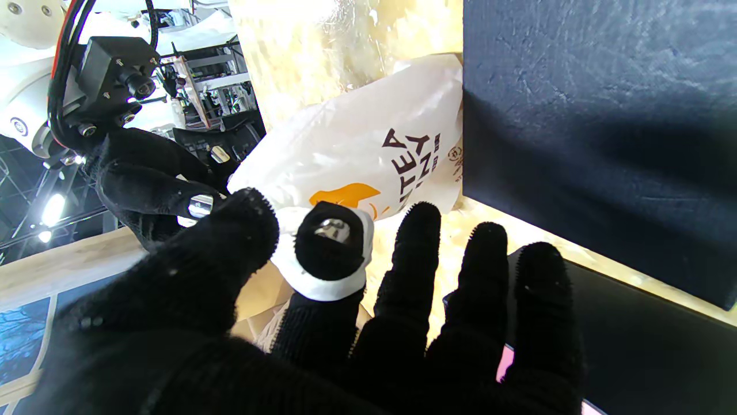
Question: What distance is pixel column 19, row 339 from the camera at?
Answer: about 61.1 cm

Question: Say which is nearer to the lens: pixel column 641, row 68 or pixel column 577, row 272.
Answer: pixel column 641, row 68

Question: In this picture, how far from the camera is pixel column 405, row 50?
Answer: about 24.4 cm

